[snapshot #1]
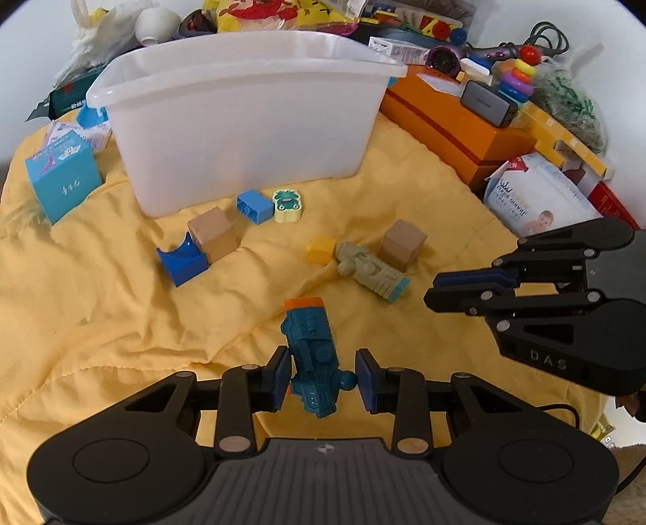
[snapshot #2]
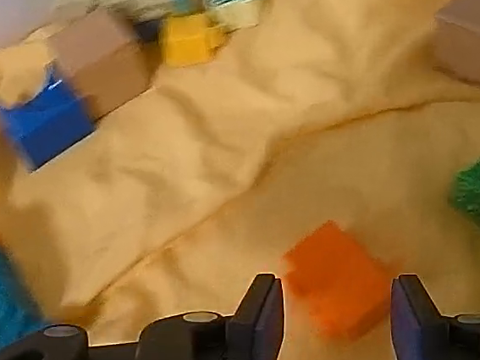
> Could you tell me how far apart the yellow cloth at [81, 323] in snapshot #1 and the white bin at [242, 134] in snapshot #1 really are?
They're about 20.1 centimetres apart.
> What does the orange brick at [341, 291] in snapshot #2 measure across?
My estimate is 2.6 centimetres.
